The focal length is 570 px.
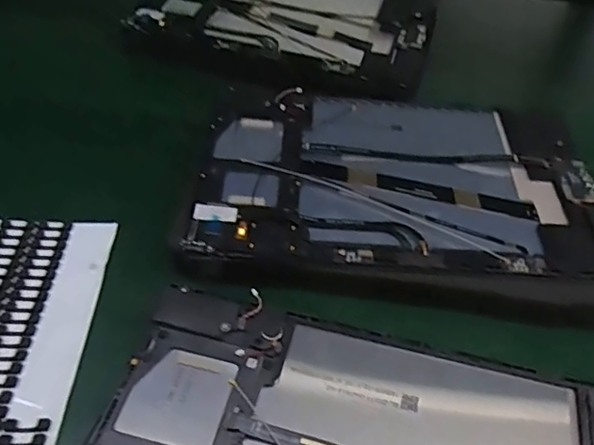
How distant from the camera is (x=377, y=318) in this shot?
0.987 feet

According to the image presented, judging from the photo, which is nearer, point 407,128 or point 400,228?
point 400,228

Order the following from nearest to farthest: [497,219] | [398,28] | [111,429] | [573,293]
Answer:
[111,429] → [573,293] → [497,219] → [398,28]

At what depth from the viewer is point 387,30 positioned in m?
0.486

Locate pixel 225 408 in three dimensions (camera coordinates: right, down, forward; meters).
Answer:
(-0.030, 0.079, 0.243)

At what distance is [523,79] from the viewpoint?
39.29 inches

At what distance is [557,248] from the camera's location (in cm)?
31.3

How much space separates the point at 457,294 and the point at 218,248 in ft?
0.416

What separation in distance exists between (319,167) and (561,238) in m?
0.145

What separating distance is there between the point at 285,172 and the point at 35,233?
0.150 meters

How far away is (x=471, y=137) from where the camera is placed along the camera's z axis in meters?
0.376

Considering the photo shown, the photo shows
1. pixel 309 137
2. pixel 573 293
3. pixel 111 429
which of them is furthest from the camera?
pixel 309 137

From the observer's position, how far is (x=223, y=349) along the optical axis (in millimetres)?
252

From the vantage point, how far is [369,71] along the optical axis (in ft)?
1.440

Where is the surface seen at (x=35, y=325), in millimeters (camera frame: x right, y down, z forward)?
(-133, 53, 292)

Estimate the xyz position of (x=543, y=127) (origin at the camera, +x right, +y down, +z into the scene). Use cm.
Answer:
(44.5, -17.1, 101.6)

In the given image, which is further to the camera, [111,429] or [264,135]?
[264,135]

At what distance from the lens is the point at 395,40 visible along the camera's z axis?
1.549 feet

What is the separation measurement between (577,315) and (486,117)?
157 mm

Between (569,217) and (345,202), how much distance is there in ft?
0.430

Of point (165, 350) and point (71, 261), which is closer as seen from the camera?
point (165, 350)

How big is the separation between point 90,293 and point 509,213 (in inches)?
9.49

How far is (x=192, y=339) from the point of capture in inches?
10.10
